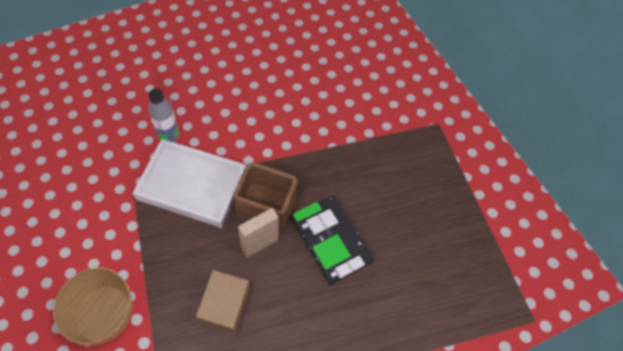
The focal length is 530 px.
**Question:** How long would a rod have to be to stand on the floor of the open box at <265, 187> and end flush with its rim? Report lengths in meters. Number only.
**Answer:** 0.073

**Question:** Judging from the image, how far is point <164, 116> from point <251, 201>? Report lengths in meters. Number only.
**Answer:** 0.254

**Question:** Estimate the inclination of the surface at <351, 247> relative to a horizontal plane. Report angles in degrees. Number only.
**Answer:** 0

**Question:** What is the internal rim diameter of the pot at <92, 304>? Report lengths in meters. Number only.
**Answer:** 0.127

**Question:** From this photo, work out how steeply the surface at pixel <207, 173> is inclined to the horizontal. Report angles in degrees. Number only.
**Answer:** 0

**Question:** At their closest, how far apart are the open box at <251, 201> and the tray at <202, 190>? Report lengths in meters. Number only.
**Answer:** 0.013

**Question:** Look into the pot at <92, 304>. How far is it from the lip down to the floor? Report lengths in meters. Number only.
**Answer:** 0.065

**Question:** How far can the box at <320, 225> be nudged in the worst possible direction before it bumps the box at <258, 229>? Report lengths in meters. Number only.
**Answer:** 0.044

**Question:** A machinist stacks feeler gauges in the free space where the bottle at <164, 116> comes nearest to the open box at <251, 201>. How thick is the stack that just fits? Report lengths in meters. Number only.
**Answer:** 0.193

